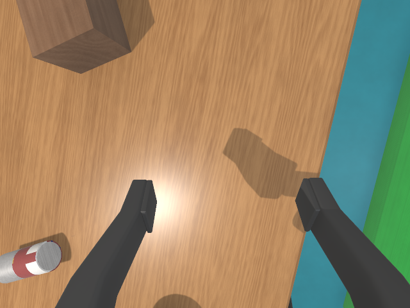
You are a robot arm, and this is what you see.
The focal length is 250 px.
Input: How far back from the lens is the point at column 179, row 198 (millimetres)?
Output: The point at column 179, row 198 sits about 203 mm away.
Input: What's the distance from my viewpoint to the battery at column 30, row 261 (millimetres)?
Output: It's roughly 210 mm from the lens.
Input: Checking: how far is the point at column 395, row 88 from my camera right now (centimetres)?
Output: About 74.8 cm.
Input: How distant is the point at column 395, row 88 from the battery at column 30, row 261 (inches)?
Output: I'd say 36.6 in.
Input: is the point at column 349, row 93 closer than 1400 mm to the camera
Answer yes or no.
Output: Yes.
